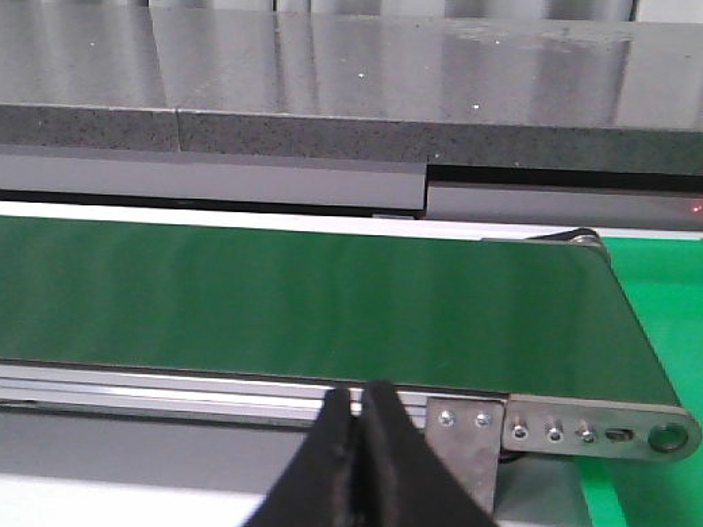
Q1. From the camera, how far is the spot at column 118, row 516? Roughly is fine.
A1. Around 32 cm

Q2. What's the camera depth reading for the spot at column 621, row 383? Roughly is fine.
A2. Around 30 cm

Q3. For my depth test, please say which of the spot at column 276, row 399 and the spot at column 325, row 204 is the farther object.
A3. The spot at column 325, row 204

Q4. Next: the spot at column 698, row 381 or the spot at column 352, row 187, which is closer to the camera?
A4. The spot at column 698, row 381

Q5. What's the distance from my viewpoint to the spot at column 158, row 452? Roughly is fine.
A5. Around 35 cm

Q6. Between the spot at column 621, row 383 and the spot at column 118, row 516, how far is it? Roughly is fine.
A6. Around 24 cm

